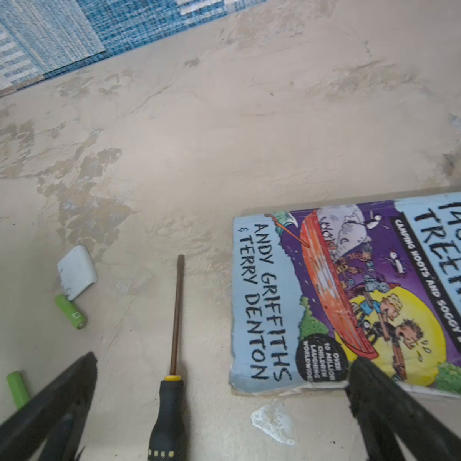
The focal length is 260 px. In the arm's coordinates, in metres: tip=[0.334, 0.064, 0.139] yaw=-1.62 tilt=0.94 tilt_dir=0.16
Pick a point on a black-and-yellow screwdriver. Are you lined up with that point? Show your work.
Black-and-yellow screwdriver: pixel (167, 445)
Where the gripper would land if lowered straight down: (257, 367)
Error right in the image ≈ -0.068 m
Error up in the image ≈ -0.046 m
Image right, in the arm's axes = (cos(yaw), sin(yaw)) = (cos(-1.62), sin(-1.62)) = (-0.049, -0.999)
Image up, in the arm's axes = (-sin(yaw), cos(yaw)) = (0.999, -0.049)
Move = error right · image right + error up · image up = -0.068 · (-0.049, -0.999) + (-0.046) · (0.999, -0.049) = (-0.043, 0.070) m
New position = tip + move = (0.334, 0.064) + (-0.043, 0.070) = (0.291, 0.134) m
Length of the move = √((-0.043)² + 0.070²) = 0.082 m
Lined up (within 0.02 m)? 0.082 ≥ 0.02, so no
